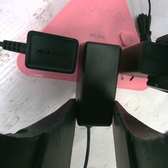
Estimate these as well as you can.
hmm, the outer TP-LINK plug @ [51, 51]... left of my hand or right? -> left
How far is the plain plug @ [98, 70] from my fingertips? -> 4.2 cm
